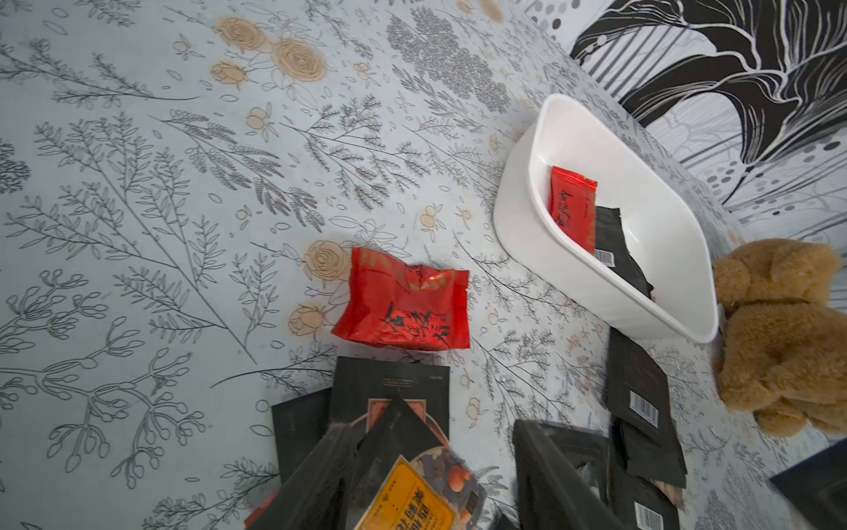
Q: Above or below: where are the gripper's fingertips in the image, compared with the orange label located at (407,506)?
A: above
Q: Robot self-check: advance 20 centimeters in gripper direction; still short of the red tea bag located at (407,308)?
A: nope
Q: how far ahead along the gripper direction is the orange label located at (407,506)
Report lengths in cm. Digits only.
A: 2.6
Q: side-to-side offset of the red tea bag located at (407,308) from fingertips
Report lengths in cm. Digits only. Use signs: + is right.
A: -1.3
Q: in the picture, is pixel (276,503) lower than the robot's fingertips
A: yep
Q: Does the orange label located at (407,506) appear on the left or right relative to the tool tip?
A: left
